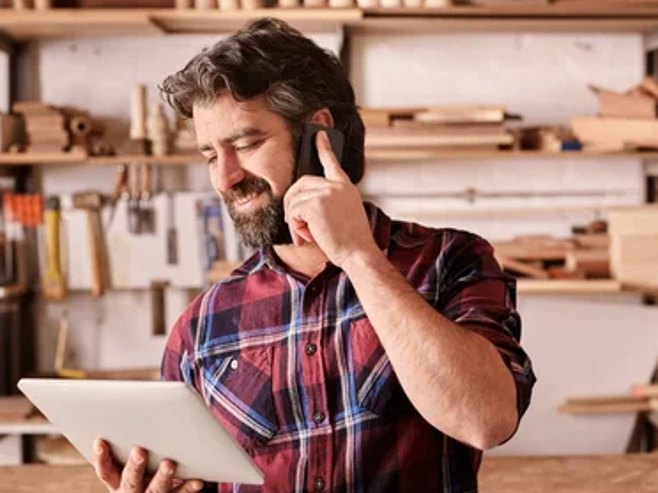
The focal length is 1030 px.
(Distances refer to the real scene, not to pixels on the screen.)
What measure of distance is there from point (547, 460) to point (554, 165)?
172 cm

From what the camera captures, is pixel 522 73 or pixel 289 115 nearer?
pixel 289 115

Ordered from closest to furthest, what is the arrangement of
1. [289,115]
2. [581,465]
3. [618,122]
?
[289,115]
[581,465]
[618,122]

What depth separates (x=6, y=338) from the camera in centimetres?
391

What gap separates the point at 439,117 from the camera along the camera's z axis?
12.2 feet

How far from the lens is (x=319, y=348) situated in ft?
5.12

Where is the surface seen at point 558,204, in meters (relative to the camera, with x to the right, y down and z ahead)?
(0.90, -0.17, 4.10)

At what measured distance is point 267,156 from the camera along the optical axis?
156 centimetres

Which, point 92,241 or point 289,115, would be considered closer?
point 289,115

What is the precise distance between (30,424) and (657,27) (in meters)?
2.75

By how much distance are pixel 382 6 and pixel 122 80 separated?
1.10 meters

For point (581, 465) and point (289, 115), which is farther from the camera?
point (581, 465)

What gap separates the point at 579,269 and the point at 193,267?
145 cm

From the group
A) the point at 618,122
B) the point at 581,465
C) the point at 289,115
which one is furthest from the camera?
the point at 618,122

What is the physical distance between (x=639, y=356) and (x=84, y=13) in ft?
7.90

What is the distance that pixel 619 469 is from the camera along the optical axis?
8.30ft

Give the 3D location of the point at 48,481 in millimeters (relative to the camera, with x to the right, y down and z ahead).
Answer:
(-686, 575, 2505)

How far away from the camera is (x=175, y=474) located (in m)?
1.50

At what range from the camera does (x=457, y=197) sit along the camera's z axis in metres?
4.08

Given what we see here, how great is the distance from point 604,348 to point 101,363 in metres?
1.96

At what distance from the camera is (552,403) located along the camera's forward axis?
12.9ft

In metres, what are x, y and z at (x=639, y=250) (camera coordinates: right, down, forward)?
(1.09, 0.01, 3.64)

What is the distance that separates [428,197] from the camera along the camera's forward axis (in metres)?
4.07
